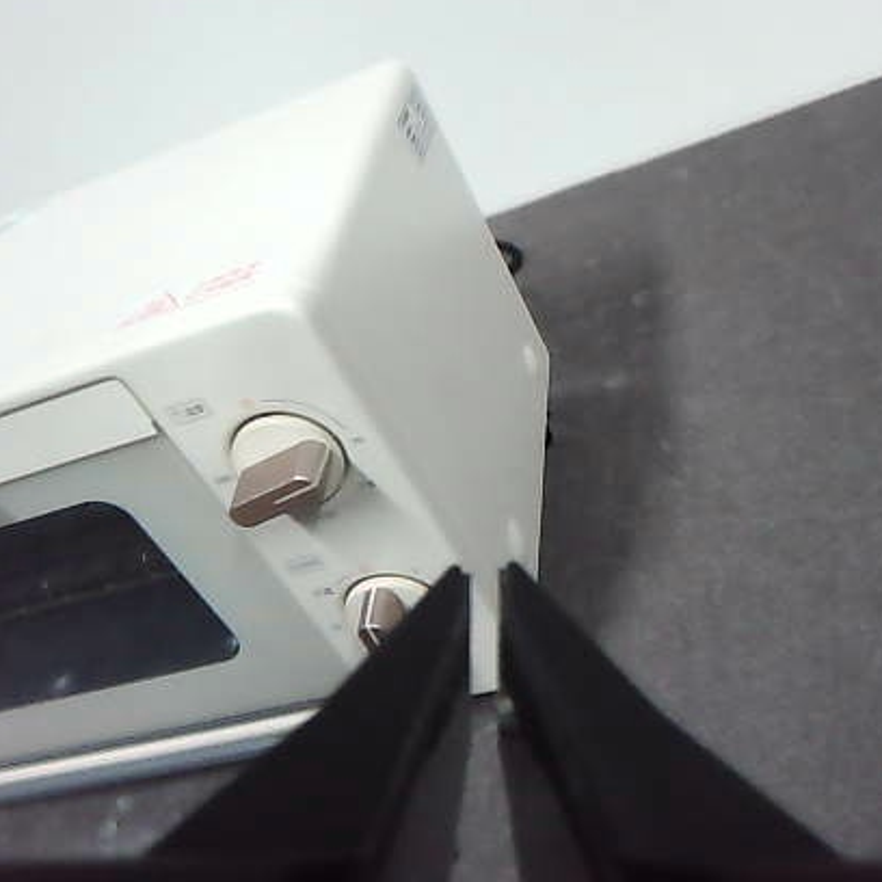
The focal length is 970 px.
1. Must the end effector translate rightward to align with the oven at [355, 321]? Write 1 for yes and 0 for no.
0
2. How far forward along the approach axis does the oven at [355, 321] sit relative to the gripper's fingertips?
17.4 cm ahead.
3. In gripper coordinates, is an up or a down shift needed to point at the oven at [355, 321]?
It's down in the gripper's frame.
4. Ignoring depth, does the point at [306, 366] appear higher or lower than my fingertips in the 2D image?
In the 2D image, the point at [306, 366] appears higher than the fingertips.
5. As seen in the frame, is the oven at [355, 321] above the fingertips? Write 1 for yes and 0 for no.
1.
